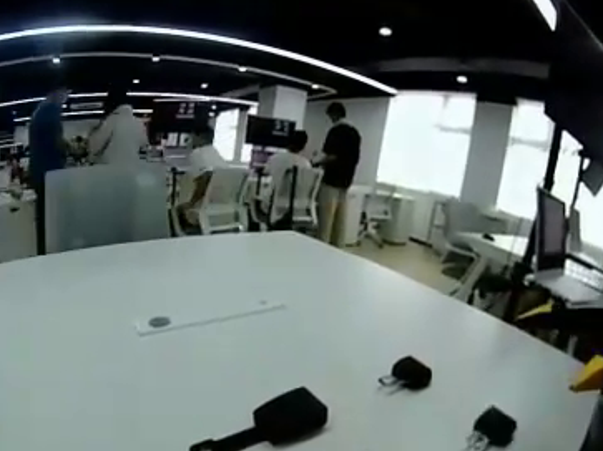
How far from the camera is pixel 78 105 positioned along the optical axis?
5.268m

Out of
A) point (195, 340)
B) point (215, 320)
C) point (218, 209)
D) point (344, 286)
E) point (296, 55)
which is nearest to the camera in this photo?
point (195, 340)

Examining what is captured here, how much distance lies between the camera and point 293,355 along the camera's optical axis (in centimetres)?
49.5

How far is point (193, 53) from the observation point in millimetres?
4751

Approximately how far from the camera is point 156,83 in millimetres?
5819

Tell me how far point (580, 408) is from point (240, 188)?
2920 mm

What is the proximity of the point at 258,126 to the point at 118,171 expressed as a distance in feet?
9.870

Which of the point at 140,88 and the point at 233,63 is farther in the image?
the point at 140,88

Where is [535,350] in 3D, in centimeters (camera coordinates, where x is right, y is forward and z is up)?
(48.7, 57.4, -23.2)

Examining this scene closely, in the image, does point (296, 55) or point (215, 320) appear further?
point (296, 55)

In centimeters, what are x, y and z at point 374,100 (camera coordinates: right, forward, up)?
(117.5, 557.6, 215.5)

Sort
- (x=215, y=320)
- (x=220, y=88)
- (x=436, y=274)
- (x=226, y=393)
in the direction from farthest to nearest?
1. (x=220, y=88)
2. (x=436, y=274)
3. (x=215, y=320)
4. (x=226, y=393)

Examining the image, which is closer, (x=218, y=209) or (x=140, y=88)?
(x=218, y=209)

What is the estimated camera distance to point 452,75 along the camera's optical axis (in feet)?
14.101

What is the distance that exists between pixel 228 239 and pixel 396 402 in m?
0.851

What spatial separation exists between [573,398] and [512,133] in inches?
168.30

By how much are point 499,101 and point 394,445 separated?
15.519 ft

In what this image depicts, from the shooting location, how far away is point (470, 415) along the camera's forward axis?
0.378 meters

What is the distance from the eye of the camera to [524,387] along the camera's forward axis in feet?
1.462

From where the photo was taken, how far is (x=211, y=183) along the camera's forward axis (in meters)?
2.738

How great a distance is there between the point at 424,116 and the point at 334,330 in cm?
492.2

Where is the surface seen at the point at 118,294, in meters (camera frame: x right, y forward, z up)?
(-0.380, 0.648, -0.124)

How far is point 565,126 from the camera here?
65.7 cm
